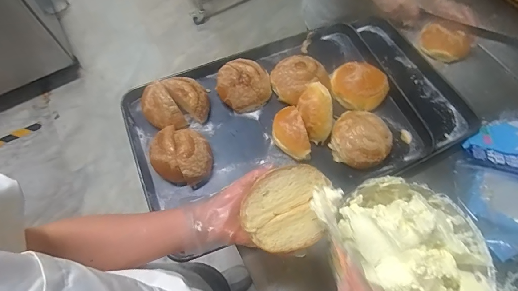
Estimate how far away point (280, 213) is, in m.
0.409
